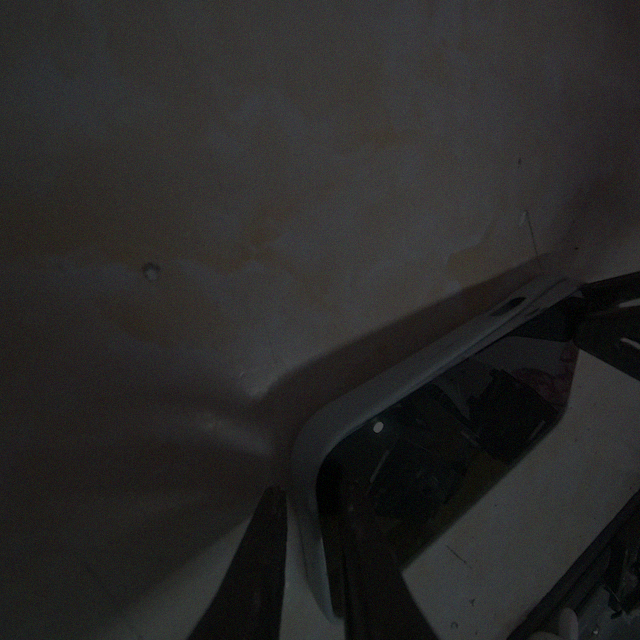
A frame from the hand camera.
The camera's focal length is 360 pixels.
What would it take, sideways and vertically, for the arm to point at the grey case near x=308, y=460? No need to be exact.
0.00 meters right and 0.01 meters up to line up with the grey case near x=308, y=460.
